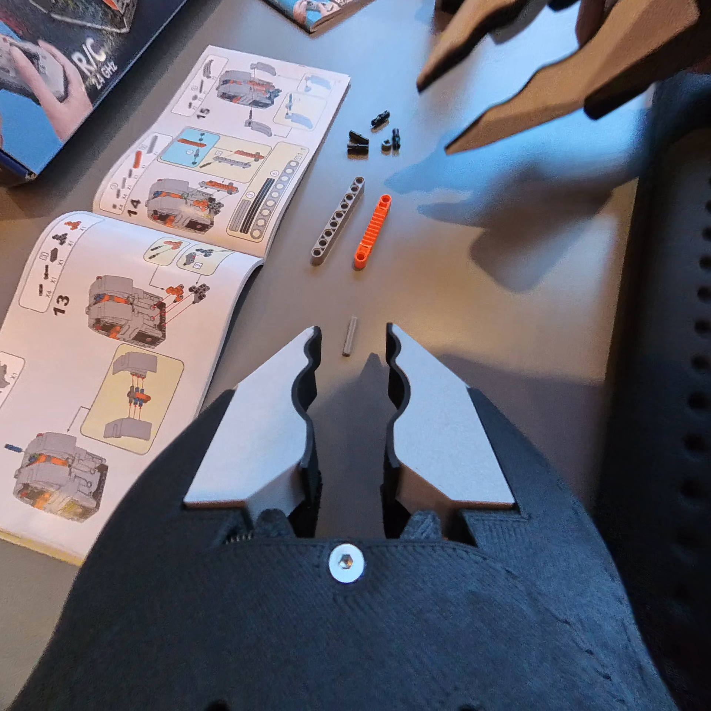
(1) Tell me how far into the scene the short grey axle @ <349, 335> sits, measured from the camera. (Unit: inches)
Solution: 6.9
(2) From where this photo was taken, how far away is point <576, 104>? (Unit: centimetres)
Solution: 14.3
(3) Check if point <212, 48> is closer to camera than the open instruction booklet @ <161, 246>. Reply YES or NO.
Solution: NO
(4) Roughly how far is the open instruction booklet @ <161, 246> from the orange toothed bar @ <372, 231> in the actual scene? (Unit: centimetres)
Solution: 12.9
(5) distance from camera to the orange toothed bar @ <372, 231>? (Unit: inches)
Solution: 7.7
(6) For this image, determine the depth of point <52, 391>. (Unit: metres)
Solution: 0.164
